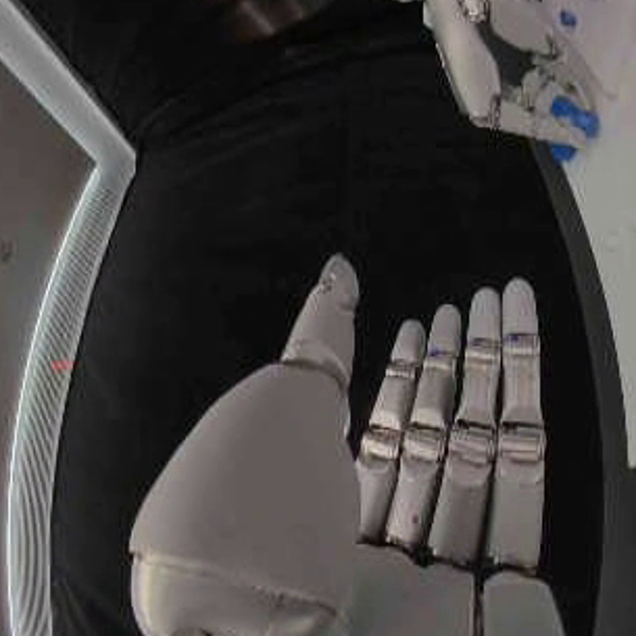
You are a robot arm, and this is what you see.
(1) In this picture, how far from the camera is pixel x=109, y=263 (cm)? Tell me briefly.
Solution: Pixel x=109, y=263 has a depth from the camera of 131.5 centimetres.
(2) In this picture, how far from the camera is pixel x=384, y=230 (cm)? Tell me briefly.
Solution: Pixel x=384, y=230 has a depth from the camera of 82.6 centimetres.
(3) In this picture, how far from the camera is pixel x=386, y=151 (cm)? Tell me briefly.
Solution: Pixel x=386, y=151 has a depth from the camera of 94.9 centimetres.
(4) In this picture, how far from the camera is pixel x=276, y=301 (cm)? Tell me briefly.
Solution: Pixel x=276, y=301 has a depth from the camera of 85.0 centimetres.
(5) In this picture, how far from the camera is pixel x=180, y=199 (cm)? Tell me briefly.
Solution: Pixel x=180, y=199 has a depth from the camera of 125.2 centimetres.
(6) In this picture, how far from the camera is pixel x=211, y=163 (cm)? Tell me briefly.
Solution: Pixel x=211, y=163 has a depth from the camera of 126.9 centimetres.
